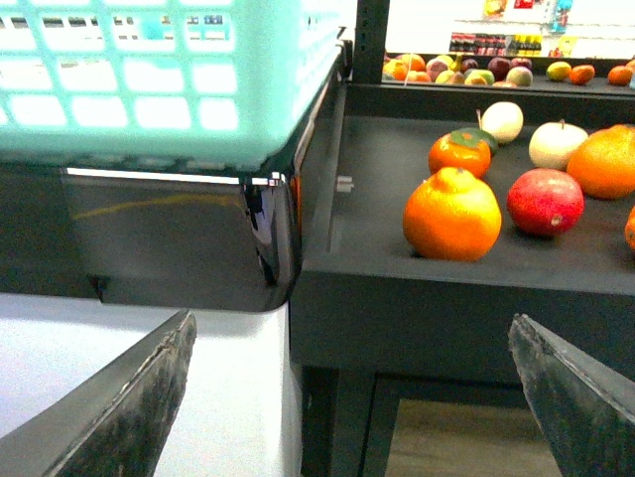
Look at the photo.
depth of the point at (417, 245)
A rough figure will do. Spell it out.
Thirty-seven centimetres.
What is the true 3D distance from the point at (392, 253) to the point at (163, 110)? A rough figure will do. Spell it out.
Twenty-six centimetres.
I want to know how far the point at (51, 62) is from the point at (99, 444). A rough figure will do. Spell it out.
Fifteen centimetres.
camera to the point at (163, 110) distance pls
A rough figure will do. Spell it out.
Sixteen centimetres.
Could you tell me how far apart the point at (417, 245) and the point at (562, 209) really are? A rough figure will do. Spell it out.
Sixteen centimetres.
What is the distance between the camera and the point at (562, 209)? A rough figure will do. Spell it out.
Forty centimetres.
